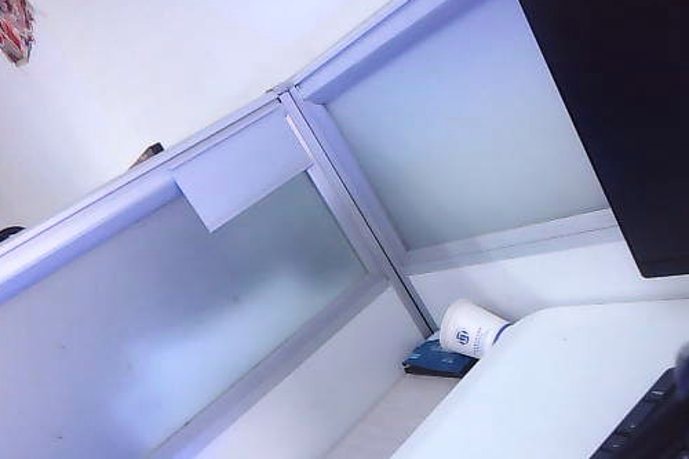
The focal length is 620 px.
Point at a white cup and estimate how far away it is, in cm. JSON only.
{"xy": [471, 332], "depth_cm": 80.6}
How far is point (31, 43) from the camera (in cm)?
150.6
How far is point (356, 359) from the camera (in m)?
0.913
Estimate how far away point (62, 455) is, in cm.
70.8
